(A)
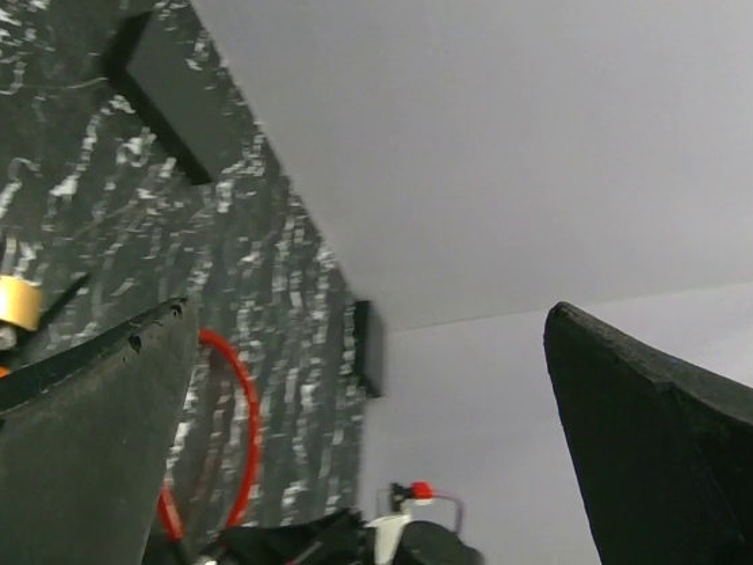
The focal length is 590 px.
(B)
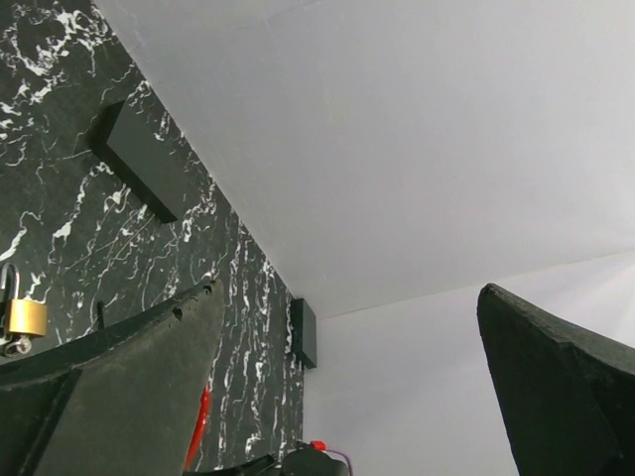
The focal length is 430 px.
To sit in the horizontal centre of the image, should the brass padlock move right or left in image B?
right

